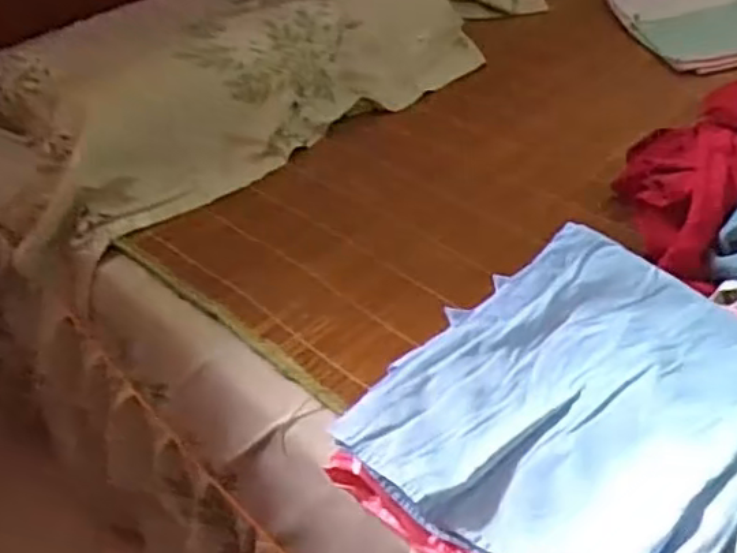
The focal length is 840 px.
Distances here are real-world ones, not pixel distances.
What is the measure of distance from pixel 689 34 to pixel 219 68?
1.968ft

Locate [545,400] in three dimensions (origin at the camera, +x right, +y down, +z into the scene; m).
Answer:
(0.122, 0.085, 0.571)

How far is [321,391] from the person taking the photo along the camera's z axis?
2.138 feet

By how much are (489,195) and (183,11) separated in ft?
1.677

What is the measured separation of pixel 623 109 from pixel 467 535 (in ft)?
2.045

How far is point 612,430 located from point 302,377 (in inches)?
9.82

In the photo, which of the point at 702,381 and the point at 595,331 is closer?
the point at 702,381

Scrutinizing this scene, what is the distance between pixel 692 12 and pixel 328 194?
58.3 centimetres

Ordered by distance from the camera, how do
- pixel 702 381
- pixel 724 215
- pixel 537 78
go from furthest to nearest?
pixel 537 78 > pixel 724 215 > pixel 702 381

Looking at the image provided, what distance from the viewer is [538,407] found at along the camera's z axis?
0.567 metres

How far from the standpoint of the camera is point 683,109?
958 mm

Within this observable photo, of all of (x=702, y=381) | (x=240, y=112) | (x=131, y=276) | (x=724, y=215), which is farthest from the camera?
(x=240, y=112)

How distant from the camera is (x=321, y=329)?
704 mm

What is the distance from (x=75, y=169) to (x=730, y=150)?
640 mm

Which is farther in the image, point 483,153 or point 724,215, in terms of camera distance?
point 483,153

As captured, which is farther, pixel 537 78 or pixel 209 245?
pixel 537 78

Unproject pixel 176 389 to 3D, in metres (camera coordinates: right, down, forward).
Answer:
(-0.171, 0.101, 0.756)

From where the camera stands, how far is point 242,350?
2.405 ft

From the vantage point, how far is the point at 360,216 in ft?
2.818

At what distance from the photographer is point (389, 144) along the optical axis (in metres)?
0.965

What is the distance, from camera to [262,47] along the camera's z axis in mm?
956

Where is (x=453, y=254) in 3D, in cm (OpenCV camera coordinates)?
(8.1, -2.1, 78.8)

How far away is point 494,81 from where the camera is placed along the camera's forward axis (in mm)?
1053
